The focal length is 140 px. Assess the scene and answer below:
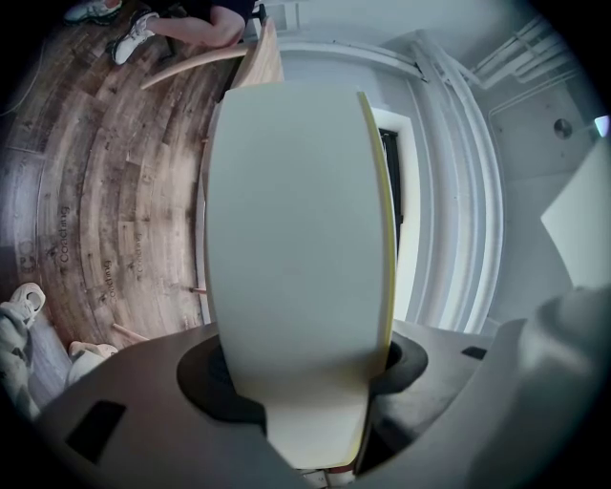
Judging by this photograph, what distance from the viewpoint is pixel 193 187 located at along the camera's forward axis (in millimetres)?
919

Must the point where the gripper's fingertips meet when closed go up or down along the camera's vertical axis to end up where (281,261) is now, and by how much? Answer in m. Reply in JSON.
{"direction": "up", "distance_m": 0.047}

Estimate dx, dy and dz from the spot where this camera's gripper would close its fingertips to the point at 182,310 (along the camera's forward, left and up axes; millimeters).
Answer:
(701, 904, -442)

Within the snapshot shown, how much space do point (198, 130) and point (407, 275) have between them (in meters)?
2.143

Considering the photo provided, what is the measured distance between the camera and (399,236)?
1.259 m

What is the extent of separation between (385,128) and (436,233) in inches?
43.82

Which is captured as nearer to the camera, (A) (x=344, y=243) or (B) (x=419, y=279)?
(A) (x=344, y=243)

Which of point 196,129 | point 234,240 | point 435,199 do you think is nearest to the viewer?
point 234,240

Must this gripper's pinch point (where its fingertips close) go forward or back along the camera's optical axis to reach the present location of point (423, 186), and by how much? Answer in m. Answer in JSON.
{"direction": "forward", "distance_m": 0.840}

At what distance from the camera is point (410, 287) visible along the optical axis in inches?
41.20

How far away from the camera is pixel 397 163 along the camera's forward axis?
47.12 inches

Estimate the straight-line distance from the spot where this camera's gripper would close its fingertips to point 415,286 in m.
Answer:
1.337

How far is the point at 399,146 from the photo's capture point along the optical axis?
1.140m

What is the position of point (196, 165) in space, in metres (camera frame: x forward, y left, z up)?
(0.906, 0.868, 0.622)

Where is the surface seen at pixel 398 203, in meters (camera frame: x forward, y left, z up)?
(1.228, -0.904, 0.384)

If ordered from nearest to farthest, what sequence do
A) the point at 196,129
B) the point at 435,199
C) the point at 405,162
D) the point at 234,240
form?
the point at 234,240 → the point at 196,129 → the point at 435,199 → the point at 405,162

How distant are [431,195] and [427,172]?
0.202 m

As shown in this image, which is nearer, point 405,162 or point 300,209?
point 300,209

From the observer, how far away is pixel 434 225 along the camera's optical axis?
97.7 centimetres

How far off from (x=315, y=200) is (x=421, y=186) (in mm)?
1380

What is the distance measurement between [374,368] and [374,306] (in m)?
0.040

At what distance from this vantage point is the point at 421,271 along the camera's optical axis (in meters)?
1.012

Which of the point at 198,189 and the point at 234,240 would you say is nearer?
the point at 234,240

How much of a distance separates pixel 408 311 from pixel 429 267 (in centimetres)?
42.5

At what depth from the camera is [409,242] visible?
1.115 meters

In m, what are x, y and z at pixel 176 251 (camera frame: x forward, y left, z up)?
(0.788, 0.877, -0.056)

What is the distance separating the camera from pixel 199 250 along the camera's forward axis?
40.94 inches
